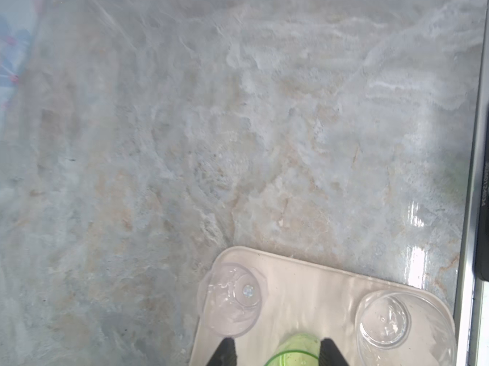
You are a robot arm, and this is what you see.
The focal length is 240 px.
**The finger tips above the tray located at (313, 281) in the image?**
No.

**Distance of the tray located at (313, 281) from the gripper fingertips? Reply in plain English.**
Distance from the fingertips to the tray located at (313, 281): 19.2 centimeters.

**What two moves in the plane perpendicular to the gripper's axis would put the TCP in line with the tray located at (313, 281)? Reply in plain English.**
It's 3.8 centimeters right and 10.8 centimeters down in the gripper's frame.

